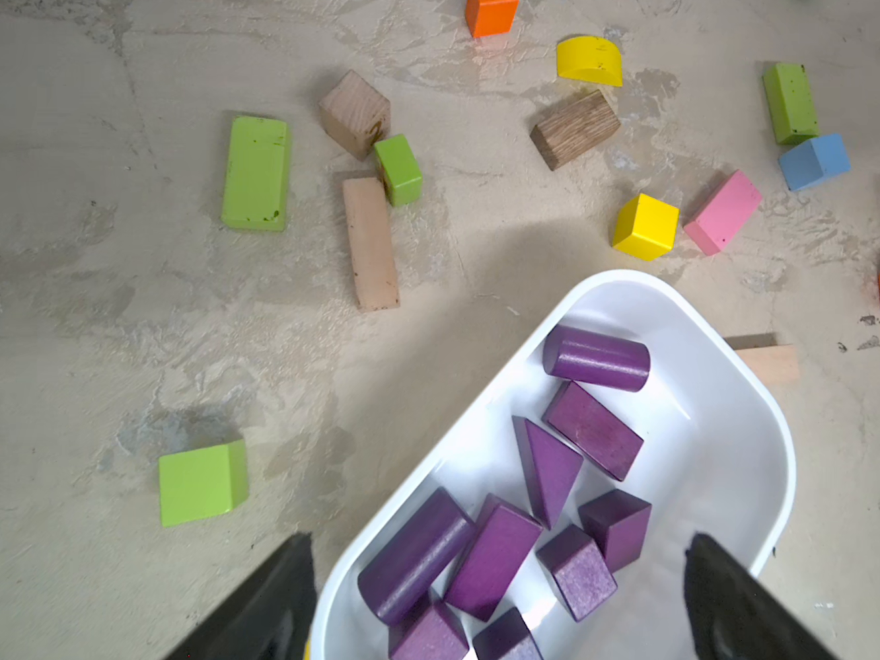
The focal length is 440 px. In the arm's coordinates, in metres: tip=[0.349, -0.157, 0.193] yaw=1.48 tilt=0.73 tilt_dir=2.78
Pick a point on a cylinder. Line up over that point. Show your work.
Cylinder: pixel (583, 356)
Where the gripper would land: (434, 465)
Gap right in the picture: about 0.081 m
Gap up in the picture: about 0.057 m
Picture right, in the arm's axes = (cos(yaw), sin(yaw)) = (cos(1.48), sin(1.48)) = (0.091, 0.996)
Picture up, in the arm's axes = (-sin(yaw), cos(yaw)) = (-0.996, 0.091)
Move = gap right * picture right + gap up * picture up = 0.081 * (0.091, 0.996) + 0.057 * (-0.996, 0.091) = (-0.049, 0.086) m
Goal = tip + move = (0.349, -0.157) + (-0.049, 0.086) = (0.300, -0.071) m
Distance to move = sqrt((-0.049)^2 + 0.086^2) = 0.099 m
Lined up to begin with (within 0.02 m)? 0.099 >= 0.02, so no
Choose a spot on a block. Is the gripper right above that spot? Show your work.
Block: pixel (203, 483)
Where the gripper would land: (434, 465)
Gap right in the picture: about -0.108 m
Gap up in the picture: about -0.003 m
Picture right, in the arm's axes = (cos(yaw), sin(yaw)) = (cos(1.48), sin(1.48)) = (0.091, 0.996)
Picture up, in the arm's axes = (-sin(yaw), cos(yaw)) = (-0.996, 0.091)
Move = gap right * picture right + gap up * picture up = -0.108 * (0.091, 0.996) + (-0.003) * (-0.996, 0.091) = (-0.007, -0.108) m
Goal = tip + move = (0.349, -0.157) + (-0.007, -0.108) = (0.342, -0.265) m
Distance to move = sqrt((-0.007)^2 + (-0.108)^2) = 0.108 m
Lined up (within 0.02 m)? 0.108 >= 0.02, so no
